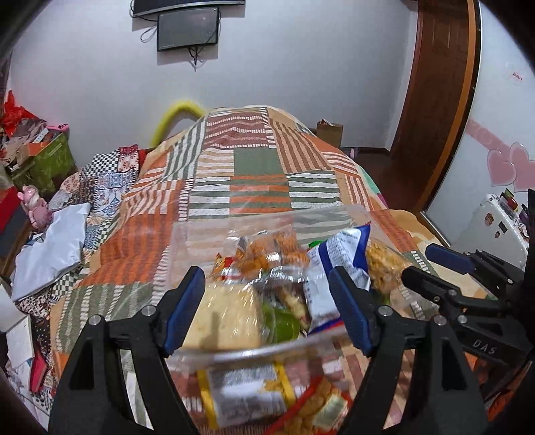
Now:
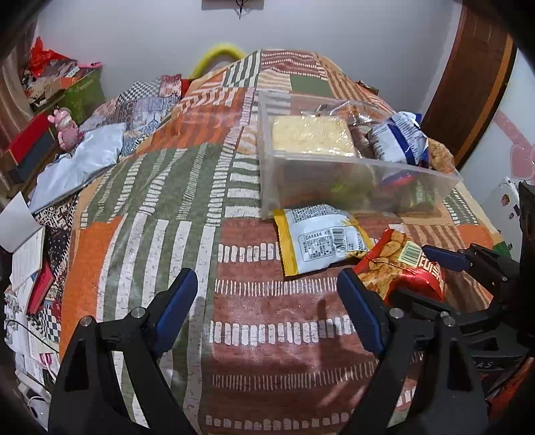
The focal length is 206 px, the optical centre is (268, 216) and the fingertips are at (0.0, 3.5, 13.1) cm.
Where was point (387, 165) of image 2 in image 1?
[300, 344]
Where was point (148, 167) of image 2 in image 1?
[95, 305]
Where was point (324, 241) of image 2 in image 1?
[238, 408]
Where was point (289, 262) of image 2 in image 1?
[212, 418]
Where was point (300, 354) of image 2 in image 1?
out of view
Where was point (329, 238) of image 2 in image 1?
[242, 405]
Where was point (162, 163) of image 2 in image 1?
[105, 303]
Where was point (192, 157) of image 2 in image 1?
[126, 302]
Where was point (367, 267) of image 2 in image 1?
[280, 427]
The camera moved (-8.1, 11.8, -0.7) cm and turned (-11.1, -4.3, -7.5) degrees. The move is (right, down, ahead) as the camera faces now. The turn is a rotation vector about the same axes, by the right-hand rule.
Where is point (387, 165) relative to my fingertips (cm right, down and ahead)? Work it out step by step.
In image 1: (300, 344)
Lens distortion: too large to triangulate
Depth by eye ≈ 15.7 cm
Right of the camera ≈ 10.6 cm
Down from the camera ≈ -4.5 cm
Offset = (right, down, depth) - fingertips = (10.6, -4.5, 15.7) - (0.0, 3.5, 13.1) = (10.6, -8.0, 2.6) cm
Between the fingers? no
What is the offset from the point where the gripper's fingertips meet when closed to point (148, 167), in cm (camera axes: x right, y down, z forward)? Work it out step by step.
In image 1: (95, 305)
Lens distortion: too large to triangulate
Depth by eye ≈ 23.6 cm
Right of the camera ≈ -16.0 cm
Down from the camera ≈ -6.5 cm
Offset = (right, down, depth) - fingertips = (-16.0, -6.5, 23.6) - (0.0, 3.5, 13.1) = (-16.0, -10.0, 10.5) cm
Between the fingers? no
